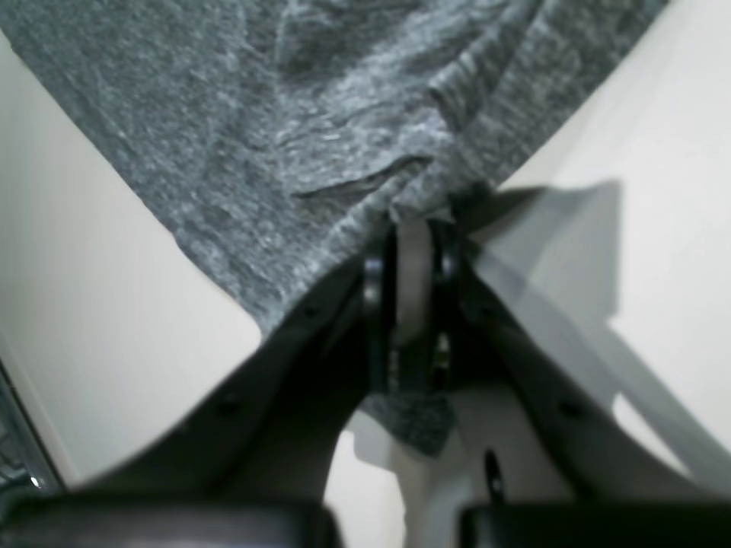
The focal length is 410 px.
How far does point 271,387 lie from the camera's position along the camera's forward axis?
6.9cm

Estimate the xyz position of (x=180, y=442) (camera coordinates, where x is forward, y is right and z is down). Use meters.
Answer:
(0.060, -0.025, 0.023)

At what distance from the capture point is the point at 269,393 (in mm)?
68

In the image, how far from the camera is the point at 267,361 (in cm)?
7.5

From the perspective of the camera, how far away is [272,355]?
7.6 centimetres

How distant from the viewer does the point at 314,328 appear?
8.3 centimetres

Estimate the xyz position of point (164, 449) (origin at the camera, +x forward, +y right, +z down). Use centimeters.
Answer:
(5.9, -2.7, 2.4)

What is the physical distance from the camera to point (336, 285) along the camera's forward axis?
95 millimetres

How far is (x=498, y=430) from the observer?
0.072 m

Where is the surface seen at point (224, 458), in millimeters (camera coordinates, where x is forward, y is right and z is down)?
(57, -19, 25)

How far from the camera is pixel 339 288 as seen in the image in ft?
0.311

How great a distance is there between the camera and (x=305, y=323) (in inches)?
3.33
